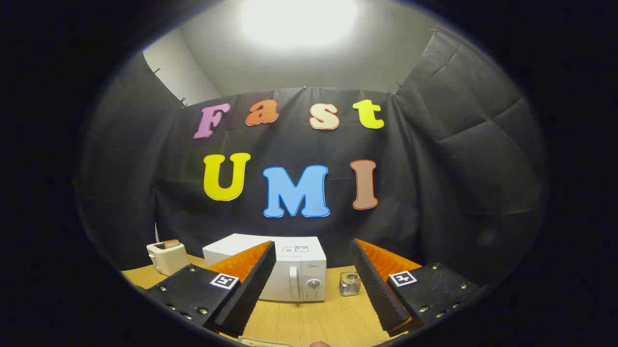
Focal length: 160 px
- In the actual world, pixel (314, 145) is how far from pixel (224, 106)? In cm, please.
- 76.7 cm.
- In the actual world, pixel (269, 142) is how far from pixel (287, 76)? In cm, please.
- 166.7 cm.
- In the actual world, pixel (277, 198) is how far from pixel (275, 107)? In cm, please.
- 66.2 cm.
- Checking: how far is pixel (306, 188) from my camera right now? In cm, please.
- 80.3 cm.
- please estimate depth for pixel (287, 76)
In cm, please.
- 172.8 cm.
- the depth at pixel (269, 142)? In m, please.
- 0.851 m.
